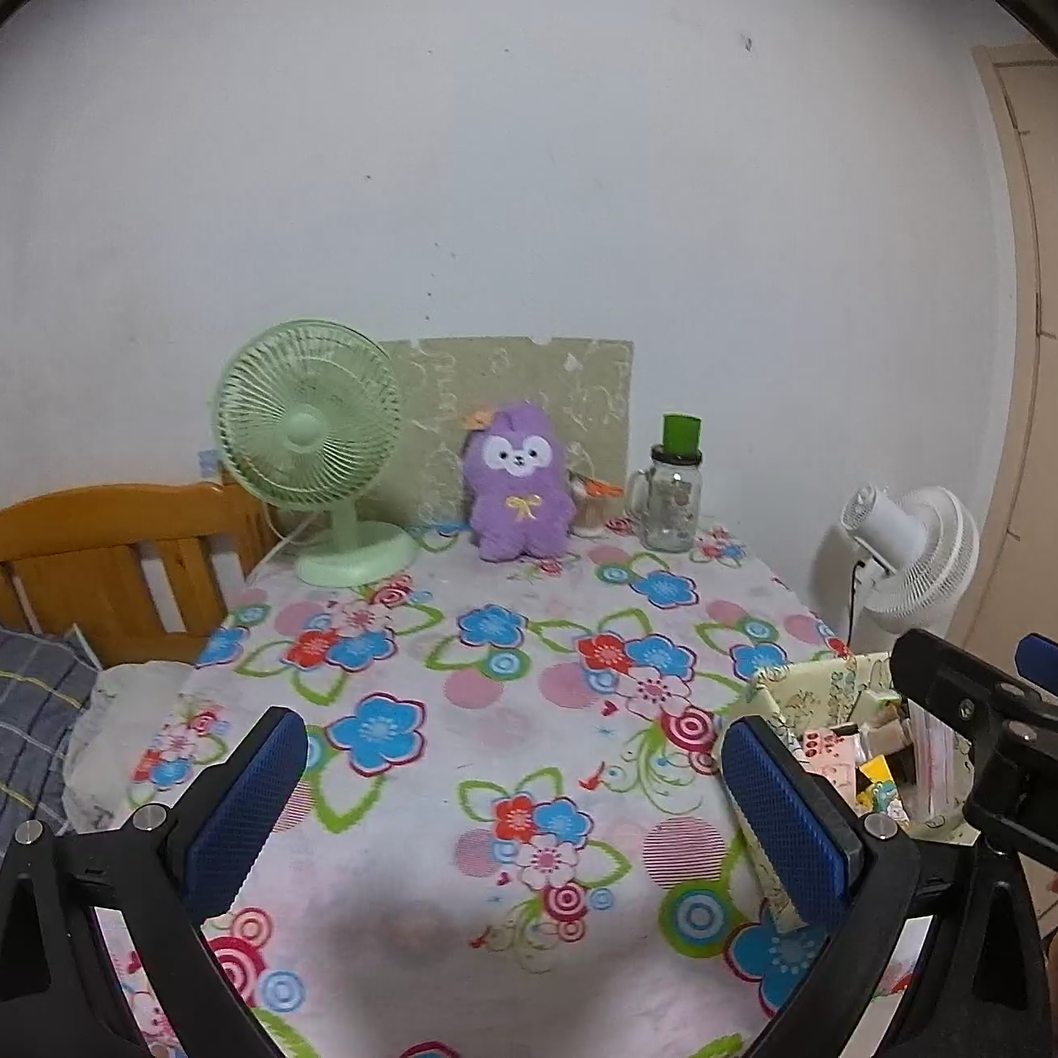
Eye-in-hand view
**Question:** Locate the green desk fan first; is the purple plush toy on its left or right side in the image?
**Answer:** right

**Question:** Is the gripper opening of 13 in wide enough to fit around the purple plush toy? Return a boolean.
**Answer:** true

